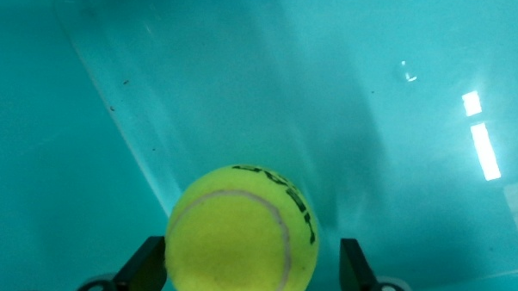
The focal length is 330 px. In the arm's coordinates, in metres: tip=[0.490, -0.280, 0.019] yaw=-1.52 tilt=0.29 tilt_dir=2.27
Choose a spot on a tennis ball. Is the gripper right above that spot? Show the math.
Tennis ball: pixel (242, 256)
Where the gripper would land: (255, 249)
Error right in the image ≈ 0.006 m, after correcting for the viewing angle (in raw pixels, the point is left of the landing spot)
Error up in the image ≈ 0.022 m, after correcting for the viewing angle (in raw pixels, the point is below the landing spot)
Image right, in the arm's axes = (cos(yaw), sin(yaw)) = (cos(-1.52), sin(-1.52)) = (0.051, -0.999)
Image up, in the arm's axes = (-sin(yaw), cos(yaw)) = (0.999, 0.051)
Move = error right × image right + error up × image up = 0.006 × (0.051, -0.999) + 0.022 × (0.999, 0.051) = (0.022, -0.005) m
New position = tip + move = (0.490, -0.280) + (0.022, -0.005) = (0.512, -0.285) m
Length of the move = √(0.022² + (-0.005)²) = 0.023 m
Lined up (within 0.02 m)? 0.023 ≥ 0.02, so no
